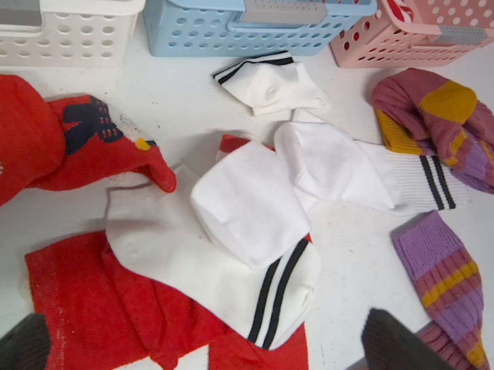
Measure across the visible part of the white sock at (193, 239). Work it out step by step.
Actual size ≈ 16.5 cm
Edge pixels: (112, 191), (309, 307)
Size in pixels = √((309 - 112)² + (307 - 191)²) = 229 px
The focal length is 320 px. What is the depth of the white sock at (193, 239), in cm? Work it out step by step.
Distance from the camera = focal length × actual size / size in pixels = 320 × 16.5 / 229 = 23.1 cm
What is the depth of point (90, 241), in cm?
22.6
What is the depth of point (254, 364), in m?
0.237
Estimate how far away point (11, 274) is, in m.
0.210
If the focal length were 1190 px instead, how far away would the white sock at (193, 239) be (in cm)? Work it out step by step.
Distance from the camera = focal length × actual size / size in pixels = 1190 × 16.5 / 229 = 85.7 cm
